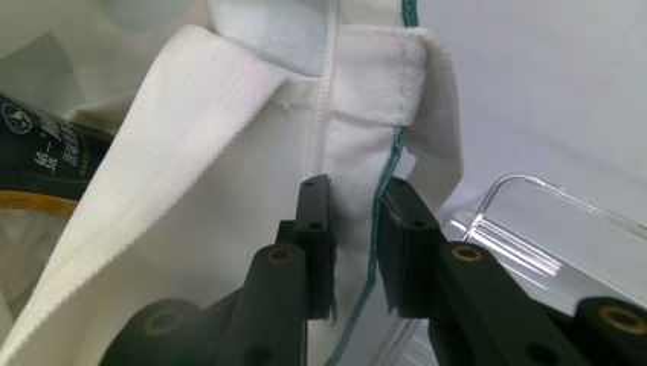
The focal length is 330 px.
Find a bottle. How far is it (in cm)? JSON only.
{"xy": [52, 150], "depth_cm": 15.4}
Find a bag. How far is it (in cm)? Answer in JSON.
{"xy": [286, 99], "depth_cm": 11.1}
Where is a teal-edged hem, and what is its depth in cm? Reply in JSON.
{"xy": [400, 133], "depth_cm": 9.4}
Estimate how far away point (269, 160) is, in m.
0.121
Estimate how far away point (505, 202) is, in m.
0.194
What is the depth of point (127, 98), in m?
0.212
